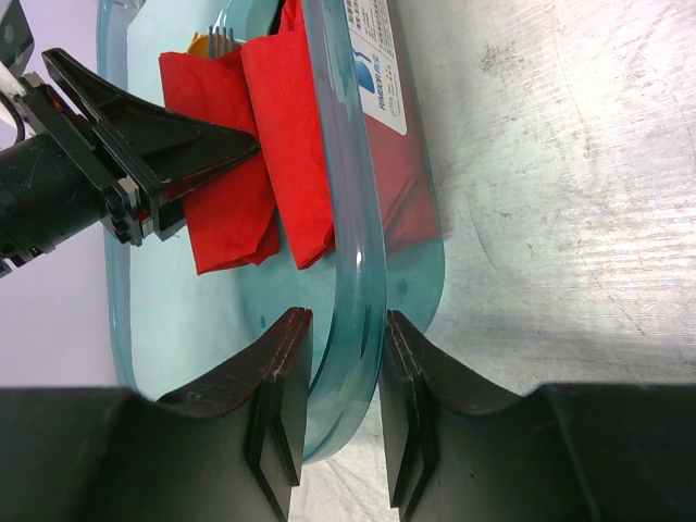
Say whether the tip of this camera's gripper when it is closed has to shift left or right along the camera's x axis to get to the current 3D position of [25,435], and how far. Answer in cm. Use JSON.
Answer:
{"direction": "left", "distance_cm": 2.1}

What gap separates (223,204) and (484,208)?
16.4 centimetres

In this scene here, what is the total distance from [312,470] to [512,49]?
25.1 cm

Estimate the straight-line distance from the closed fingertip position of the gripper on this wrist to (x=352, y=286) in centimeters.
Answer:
3.0

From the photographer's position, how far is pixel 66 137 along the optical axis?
0.220m

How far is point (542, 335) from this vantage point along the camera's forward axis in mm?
165

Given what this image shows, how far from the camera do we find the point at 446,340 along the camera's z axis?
19.7 centimetres

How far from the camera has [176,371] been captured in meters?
0.417

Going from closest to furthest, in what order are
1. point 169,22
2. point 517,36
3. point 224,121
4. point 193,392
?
point 193,392, point 517,36, point 224,121, point 169,22

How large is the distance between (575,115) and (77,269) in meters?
0.548

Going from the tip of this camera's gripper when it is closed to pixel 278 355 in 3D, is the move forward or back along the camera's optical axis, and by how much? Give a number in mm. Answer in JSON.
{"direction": "back", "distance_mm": 52}

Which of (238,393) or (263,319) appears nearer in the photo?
(238,393)

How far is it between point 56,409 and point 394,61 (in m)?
0.186

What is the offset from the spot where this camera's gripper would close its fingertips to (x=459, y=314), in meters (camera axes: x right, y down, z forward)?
(0.054, 0.006, 0.043)

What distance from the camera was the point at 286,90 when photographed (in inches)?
9.80

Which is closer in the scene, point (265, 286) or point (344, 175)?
point (344, 175)

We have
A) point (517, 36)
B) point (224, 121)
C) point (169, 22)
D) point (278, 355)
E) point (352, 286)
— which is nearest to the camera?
point (278, 355)

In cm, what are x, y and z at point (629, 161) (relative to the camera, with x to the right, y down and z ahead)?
(9.7, -3.4, 14.5)

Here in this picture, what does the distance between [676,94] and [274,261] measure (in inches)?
8.99

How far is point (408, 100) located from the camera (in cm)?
19.2

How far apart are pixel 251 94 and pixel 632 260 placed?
0.745 feet

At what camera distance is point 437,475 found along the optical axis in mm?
61

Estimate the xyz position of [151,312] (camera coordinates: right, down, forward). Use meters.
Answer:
(-0.215, 0.059, 0.471)

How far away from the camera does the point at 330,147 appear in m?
0.129

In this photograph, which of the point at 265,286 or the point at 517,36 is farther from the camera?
the point at 265,286

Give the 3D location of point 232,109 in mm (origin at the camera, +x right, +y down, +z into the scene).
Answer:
(-78, -103, 293)

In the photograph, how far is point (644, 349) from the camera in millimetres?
141
